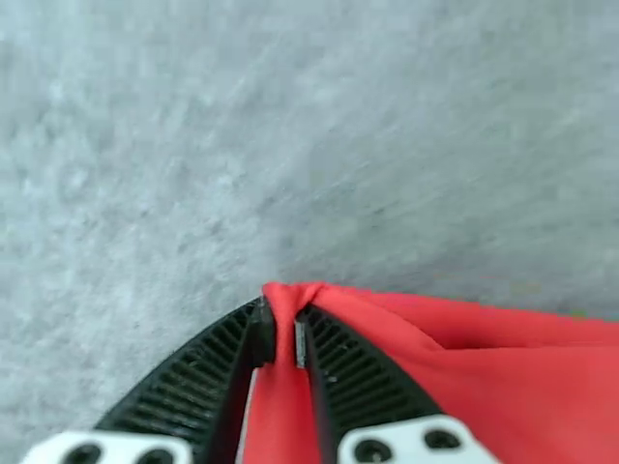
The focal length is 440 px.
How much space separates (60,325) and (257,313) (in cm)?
7.3

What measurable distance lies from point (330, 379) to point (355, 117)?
82 mm

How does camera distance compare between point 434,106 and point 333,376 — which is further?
point 434,106

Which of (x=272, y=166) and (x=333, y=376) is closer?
(x=333, y=376)

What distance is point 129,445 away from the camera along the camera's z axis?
0.235 feet

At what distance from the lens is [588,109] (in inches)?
5.52

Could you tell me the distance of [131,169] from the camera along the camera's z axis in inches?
5.44

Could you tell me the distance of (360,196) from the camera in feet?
0.468

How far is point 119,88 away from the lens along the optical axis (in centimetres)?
13.3

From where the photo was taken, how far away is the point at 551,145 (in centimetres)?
14.2

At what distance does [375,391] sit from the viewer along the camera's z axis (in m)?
0.087

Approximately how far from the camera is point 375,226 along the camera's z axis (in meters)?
0.145

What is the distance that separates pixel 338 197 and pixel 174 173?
2.08 inches

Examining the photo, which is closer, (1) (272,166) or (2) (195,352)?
(2) (195,352)

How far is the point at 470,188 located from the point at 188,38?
99 mm

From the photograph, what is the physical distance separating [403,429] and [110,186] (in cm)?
11.1

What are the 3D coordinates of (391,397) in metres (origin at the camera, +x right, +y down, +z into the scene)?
(0.018, 0.033, 0.086)

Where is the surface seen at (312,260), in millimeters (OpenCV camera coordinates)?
(5, 11, 146)

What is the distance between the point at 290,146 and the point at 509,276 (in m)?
0.086

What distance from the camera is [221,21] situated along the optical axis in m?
0.130

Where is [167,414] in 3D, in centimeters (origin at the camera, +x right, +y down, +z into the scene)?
(-2.4, 3.5, 8.3)
